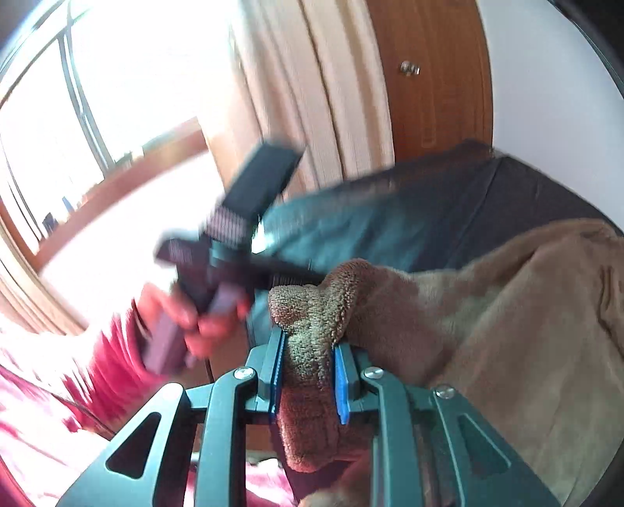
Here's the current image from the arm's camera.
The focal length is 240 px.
For point 227,405 and point 345,236, whose distance to the camera is larger?
point 345,236

camera to point 321,332 distance pls
(in meters)
0.107

From the camera, how far is point 255,366? (in meters)
0.089

Is point 161,311 nearer the camera than point 476,100 is?
yes

If I'm looking through this camera, how far away is point 220,244? (in meters)
0.149

